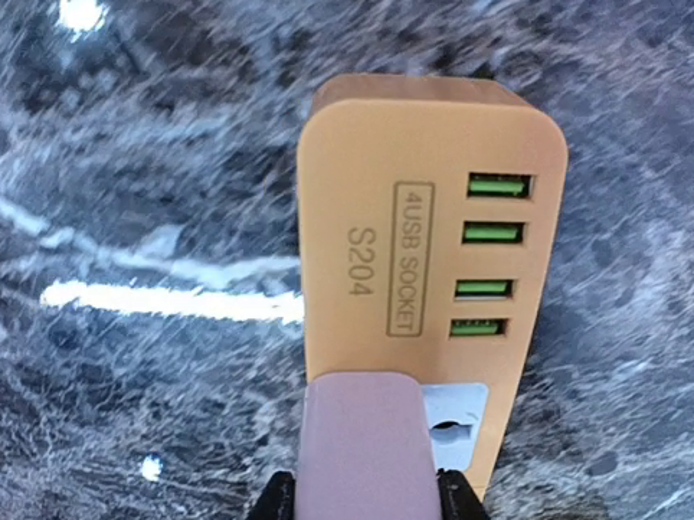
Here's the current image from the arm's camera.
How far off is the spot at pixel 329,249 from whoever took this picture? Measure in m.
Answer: 0.091m.
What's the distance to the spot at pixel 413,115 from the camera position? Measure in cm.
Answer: 7.9cm.
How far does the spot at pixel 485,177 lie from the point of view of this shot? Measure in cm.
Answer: 8.6cm.
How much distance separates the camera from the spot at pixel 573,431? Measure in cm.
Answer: 16.4cm.
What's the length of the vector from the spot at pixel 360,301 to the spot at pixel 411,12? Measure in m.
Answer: 0.063m.
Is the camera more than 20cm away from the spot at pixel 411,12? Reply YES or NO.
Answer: NO.
